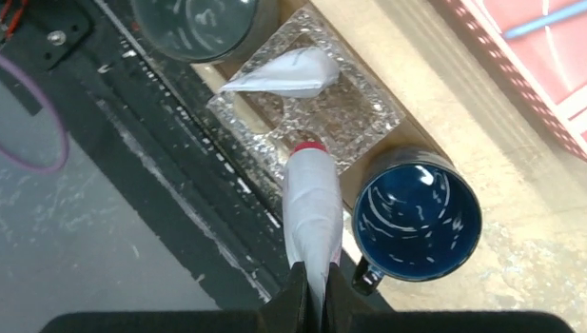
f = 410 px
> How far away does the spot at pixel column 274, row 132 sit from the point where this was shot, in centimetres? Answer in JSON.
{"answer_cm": 29.3}
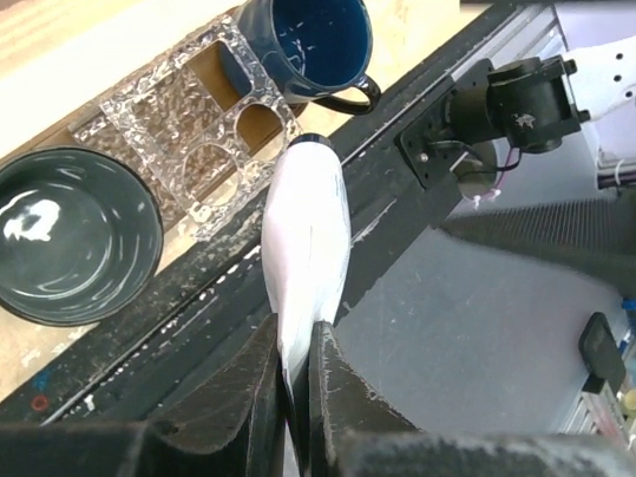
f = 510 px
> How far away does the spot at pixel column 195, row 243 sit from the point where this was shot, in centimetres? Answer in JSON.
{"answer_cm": 41.4}
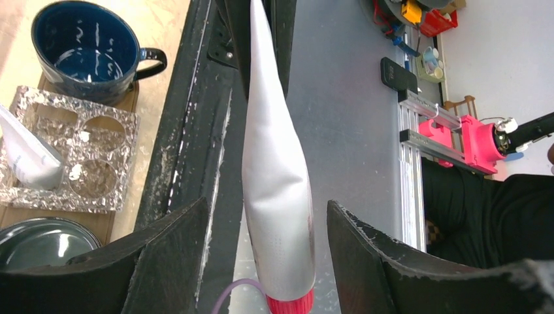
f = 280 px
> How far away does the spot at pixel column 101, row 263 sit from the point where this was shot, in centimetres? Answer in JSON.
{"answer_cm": 6.8}
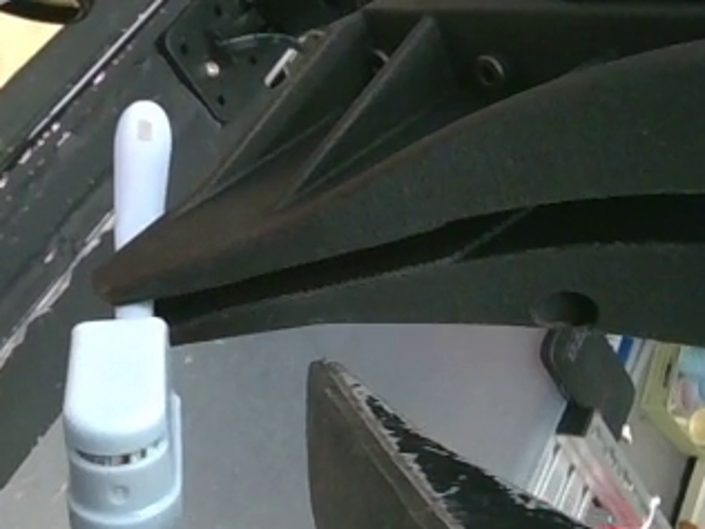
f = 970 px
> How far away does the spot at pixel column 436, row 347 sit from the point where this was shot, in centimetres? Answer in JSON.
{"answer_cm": 75.3}
